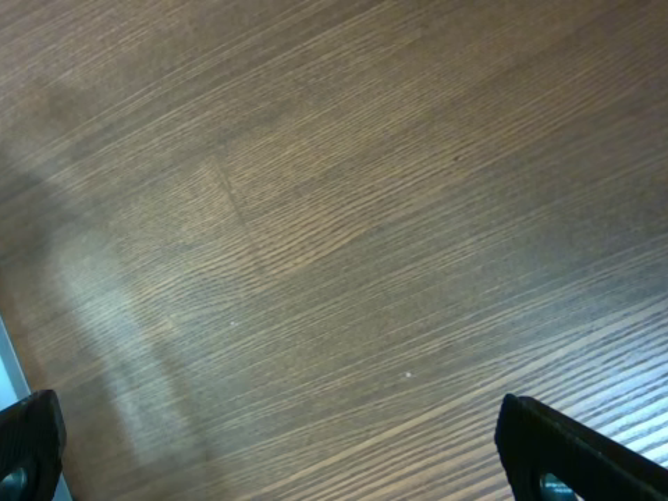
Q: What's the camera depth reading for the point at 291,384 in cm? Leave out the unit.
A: 30.1
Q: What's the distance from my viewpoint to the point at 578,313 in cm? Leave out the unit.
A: 29.5
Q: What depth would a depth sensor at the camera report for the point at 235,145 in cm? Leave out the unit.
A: 31.3
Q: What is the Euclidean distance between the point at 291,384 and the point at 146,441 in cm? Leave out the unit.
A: 11.1
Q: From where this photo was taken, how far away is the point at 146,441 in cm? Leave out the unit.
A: 30.2
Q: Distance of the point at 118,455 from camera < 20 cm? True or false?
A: False.
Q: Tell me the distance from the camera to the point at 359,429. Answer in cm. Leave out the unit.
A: 29.7
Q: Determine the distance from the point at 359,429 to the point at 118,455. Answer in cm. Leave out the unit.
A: 17.0
